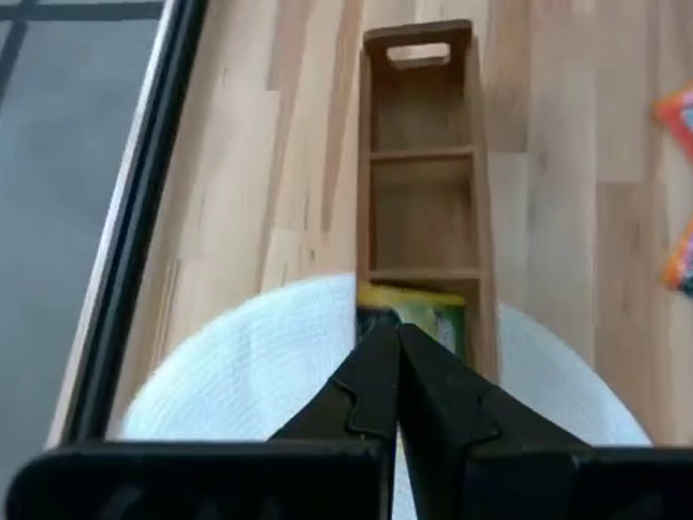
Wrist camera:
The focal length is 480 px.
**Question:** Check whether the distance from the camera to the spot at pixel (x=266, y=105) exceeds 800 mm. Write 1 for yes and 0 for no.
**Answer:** 0

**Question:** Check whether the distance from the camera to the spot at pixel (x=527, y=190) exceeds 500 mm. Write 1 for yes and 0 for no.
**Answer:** 0

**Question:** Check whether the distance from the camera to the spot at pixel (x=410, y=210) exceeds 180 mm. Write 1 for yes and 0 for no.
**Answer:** 1

